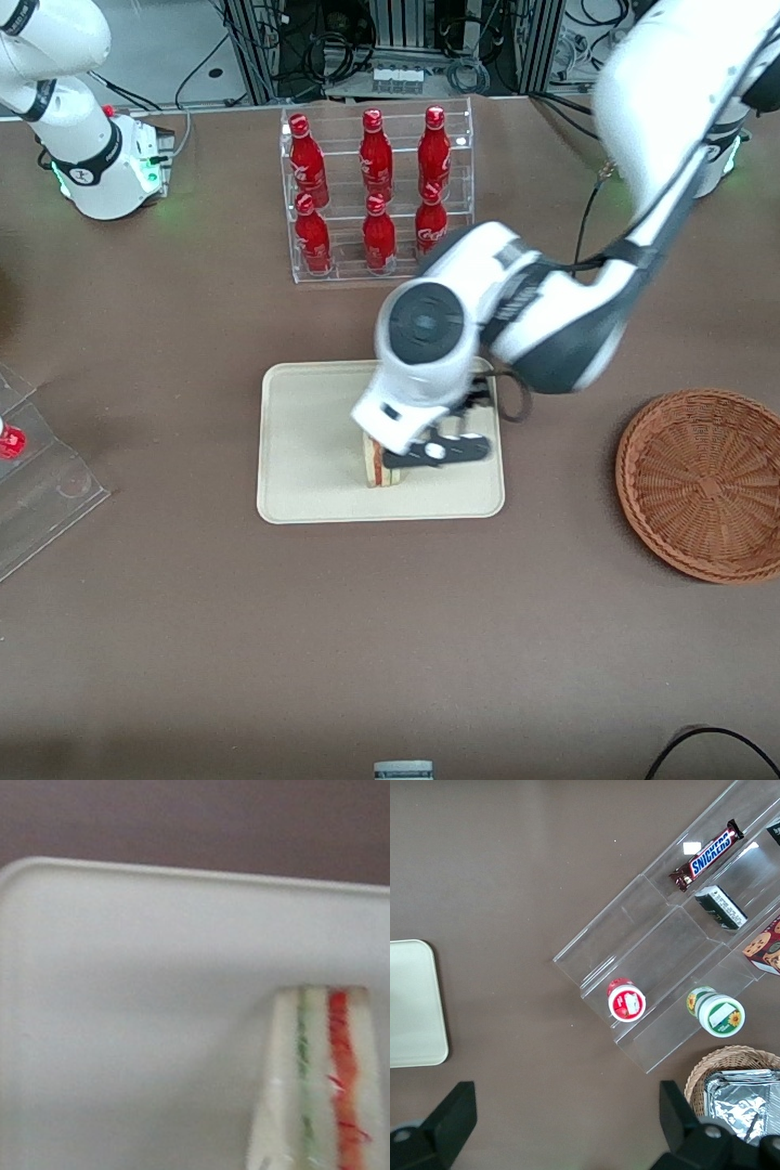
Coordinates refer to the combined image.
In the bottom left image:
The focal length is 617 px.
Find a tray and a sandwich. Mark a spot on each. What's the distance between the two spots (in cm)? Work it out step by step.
Tray: pixel (121, 1093), depth ≈ 36.0 cm
Sandwich: pixel (322, 1129), depth ≈ 27.6 cm
Difference in the image plane ≈ 9.6 cm
Depth difference = 36.0 − 27.6 = 8.4 cm
Total distance = √(difference in the image plane² + depth difference²) = √(9.6² + 8.4²) = 12.8 cm
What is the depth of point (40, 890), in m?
0.327
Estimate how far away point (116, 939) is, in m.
0.334
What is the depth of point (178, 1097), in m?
0.359
